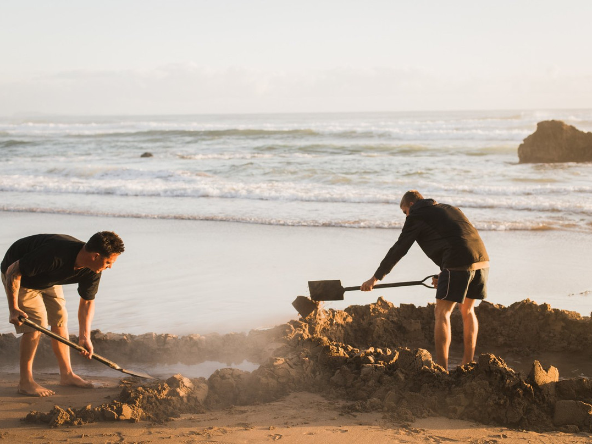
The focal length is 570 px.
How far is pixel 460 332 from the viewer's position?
5.46m

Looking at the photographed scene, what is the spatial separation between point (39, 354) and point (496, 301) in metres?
4.62

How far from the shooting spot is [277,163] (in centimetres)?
2041

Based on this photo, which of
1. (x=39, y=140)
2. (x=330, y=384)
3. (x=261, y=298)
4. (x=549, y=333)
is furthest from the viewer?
(x=39, y=140)

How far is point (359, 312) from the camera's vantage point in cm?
547

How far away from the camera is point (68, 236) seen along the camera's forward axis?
4093 millimetres

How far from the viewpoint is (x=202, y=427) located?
3718 mm

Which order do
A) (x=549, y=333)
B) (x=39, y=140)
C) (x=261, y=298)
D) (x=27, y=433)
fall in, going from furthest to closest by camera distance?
(x=39, y=140) → (x=261, y=298) → (x=549, y=333) → (x=27, y=433)

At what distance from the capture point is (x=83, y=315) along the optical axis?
4.19 m

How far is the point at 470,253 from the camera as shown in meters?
4.52

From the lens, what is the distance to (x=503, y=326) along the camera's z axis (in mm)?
5368

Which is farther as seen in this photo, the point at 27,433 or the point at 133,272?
the point at 133,272

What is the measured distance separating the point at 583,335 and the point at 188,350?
3.50 meters

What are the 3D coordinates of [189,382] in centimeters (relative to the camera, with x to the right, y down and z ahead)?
(-77, 116, 415)

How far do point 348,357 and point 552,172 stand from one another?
14.4 metres

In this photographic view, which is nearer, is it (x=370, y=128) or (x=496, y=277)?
(x=496, y=277)

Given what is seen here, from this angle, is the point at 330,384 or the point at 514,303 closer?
the point at 330,384

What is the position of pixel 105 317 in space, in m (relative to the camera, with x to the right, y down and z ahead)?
(-1.97, 0.99, 5.92)

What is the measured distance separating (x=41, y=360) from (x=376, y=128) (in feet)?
105

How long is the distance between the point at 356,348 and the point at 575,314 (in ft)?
6.93

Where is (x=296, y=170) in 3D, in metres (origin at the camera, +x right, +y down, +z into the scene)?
(0.02, -1.65, 18.19)

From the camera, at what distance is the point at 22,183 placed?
15996 mm

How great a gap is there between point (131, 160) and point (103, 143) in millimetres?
10096
